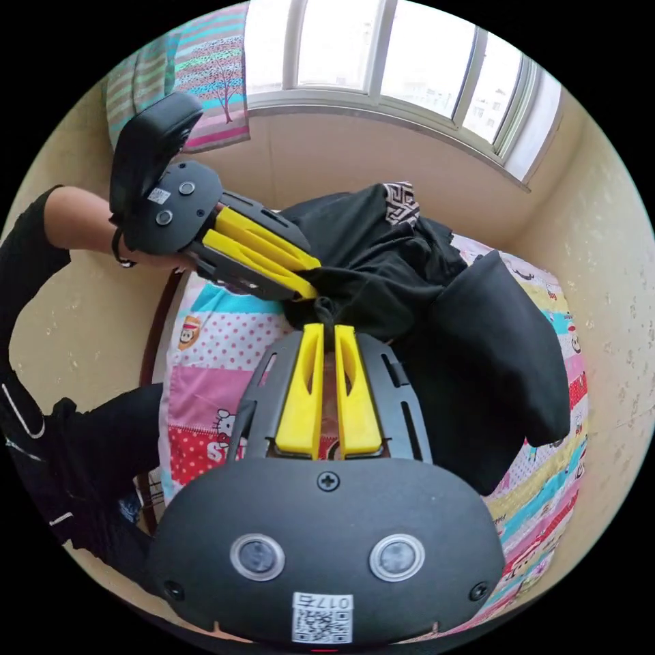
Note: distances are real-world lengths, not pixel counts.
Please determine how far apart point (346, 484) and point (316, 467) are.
1.0 cm
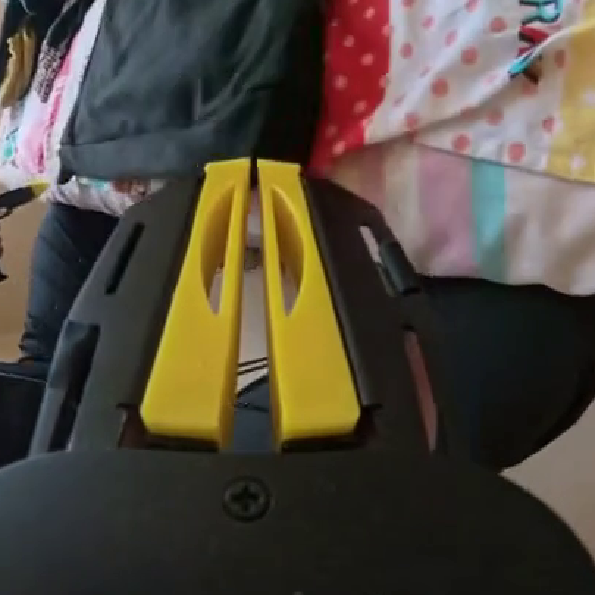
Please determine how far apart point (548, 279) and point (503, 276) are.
2.5 cm
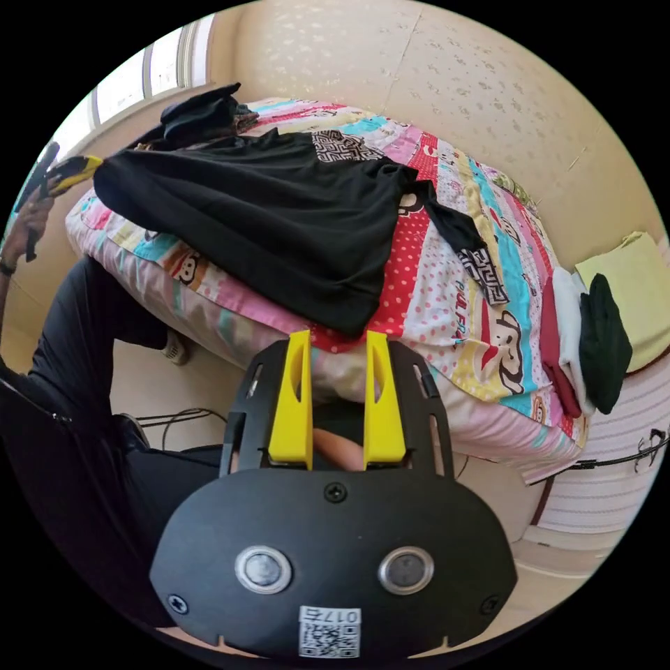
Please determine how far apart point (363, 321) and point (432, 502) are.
18.2 cm
